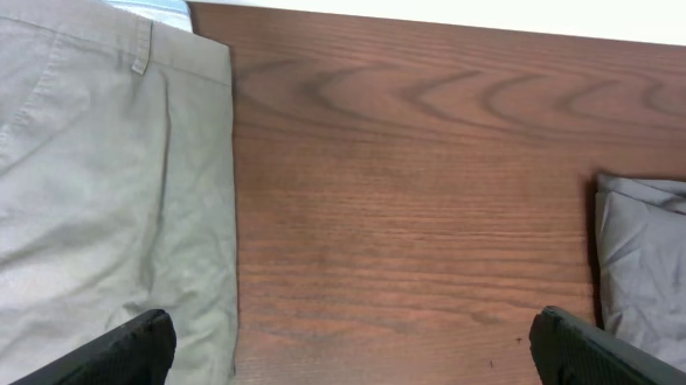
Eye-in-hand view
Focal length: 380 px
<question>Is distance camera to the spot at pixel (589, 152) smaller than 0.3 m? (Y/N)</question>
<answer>N</answer>
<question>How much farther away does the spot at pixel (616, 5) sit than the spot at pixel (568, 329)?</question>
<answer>Behind the spot at pixel (568, 329), at a greater camera distance, sits the spot at pixel (616, 5), by 0.368 m.</answer>
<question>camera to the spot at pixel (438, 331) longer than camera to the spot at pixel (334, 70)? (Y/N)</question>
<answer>N</answer>
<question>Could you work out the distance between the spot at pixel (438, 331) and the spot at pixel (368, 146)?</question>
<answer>The actual distance between the spot at pixel (438, 331) and the spot at pixel (368, 146) is close to 0.198 m.</answer>
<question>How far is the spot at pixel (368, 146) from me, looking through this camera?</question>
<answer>In camera coordinates, the spot at pixel (368, 146) has a depth of 0.401 m.</answer>
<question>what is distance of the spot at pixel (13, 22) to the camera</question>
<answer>The estimated depth of the spot at pixel (13, 22) from the camera is 0.321 m.</answer>
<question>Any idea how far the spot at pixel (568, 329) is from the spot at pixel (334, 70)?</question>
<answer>In the real scene, the spot at pixel (568, 329) and the spot at pixel (334, 70) are separated by 0.382 m, point to point.</answer>
